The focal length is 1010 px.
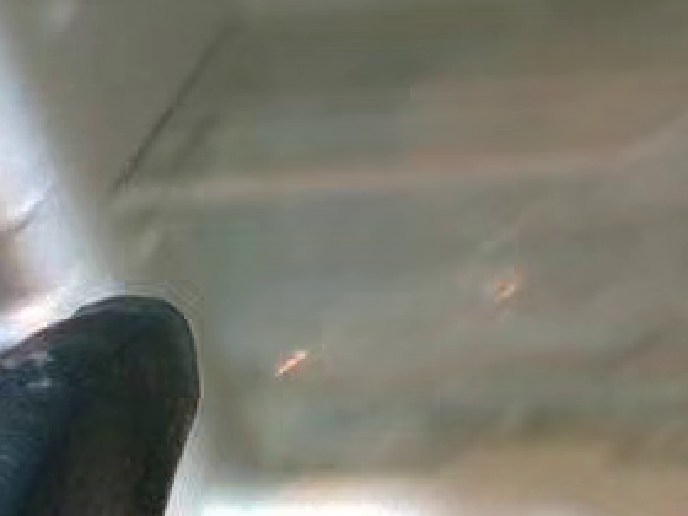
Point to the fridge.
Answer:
(492,185)

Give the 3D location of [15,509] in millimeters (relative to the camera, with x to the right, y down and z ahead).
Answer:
(-21, 16, 66)

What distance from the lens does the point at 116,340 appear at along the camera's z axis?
0.09m

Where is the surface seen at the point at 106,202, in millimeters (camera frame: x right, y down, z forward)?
(-123, -29, 544)

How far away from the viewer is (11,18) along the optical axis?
47.7 cm

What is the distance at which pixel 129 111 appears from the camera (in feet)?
1.90

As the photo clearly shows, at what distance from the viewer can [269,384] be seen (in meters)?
0.60

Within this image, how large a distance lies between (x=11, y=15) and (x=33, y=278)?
0.397ft

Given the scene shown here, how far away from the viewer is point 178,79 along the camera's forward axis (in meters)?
0.64

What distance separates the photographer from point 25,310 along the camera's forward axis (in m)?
0.50

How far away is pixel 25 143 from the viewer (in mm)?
486

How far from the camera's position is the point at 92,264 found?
0.53 meters
